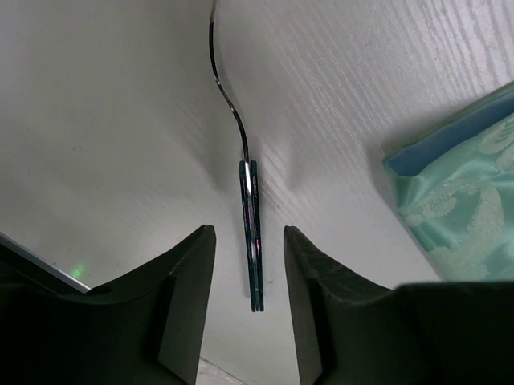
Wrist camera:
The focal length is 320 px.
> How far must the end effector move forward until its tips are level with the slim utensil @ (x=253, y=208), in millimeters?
13
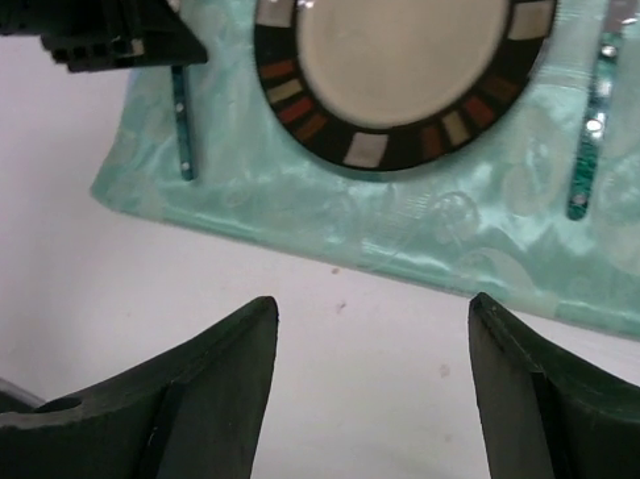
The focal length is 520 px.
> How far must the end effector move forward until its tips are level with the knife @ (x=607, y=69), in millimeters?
201
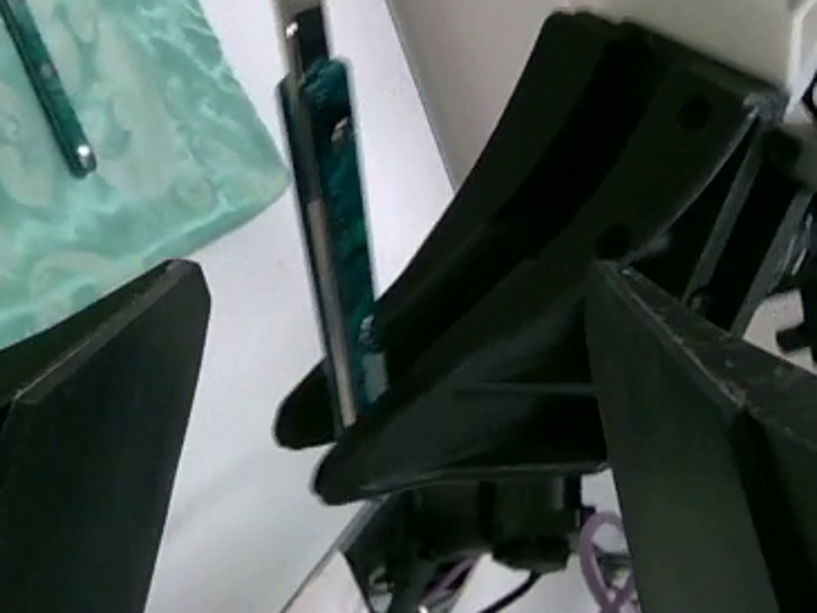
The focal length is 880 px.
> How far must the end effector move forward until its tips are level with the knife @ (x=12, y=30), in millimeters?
255
